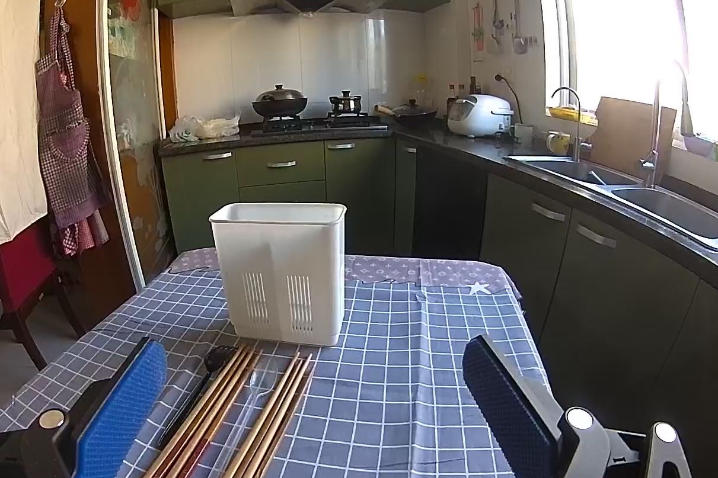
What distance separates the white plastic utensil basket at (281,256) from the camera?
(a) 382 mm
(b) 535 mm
a
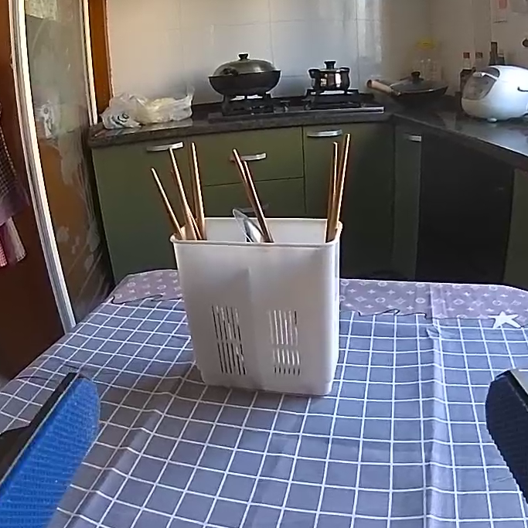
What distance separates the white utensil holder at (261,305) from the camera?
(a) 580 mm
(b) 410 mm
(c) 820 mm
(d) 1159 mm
b
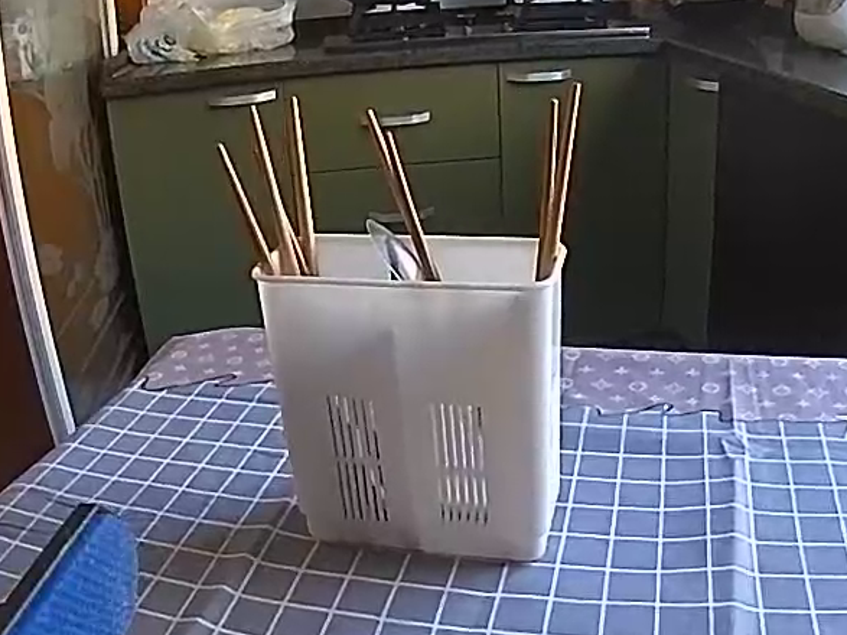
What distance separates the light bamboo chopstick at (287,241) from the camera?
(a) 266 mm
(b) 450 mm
b
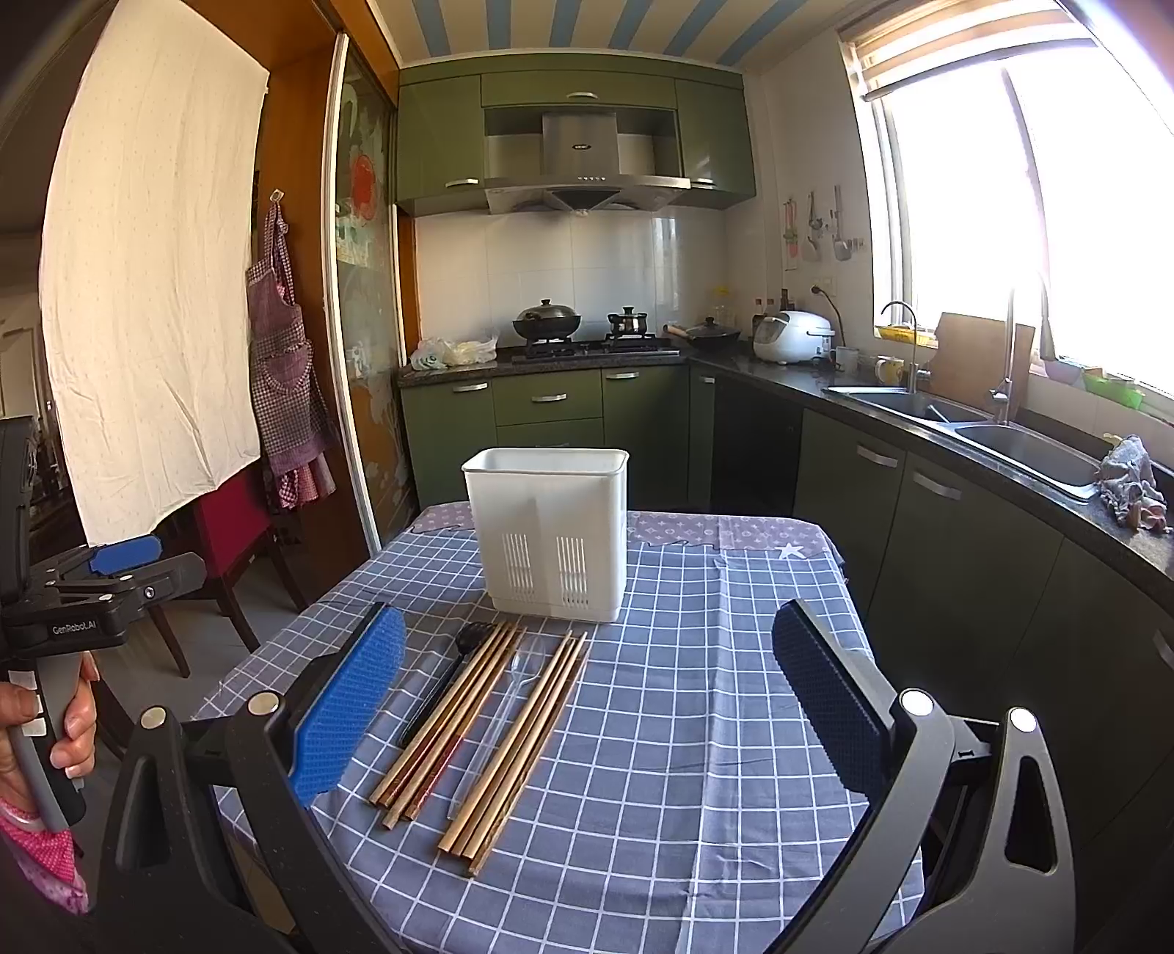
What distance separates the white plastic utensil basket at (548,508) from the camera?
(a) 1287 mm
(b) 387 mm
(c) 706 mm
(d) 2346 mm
b
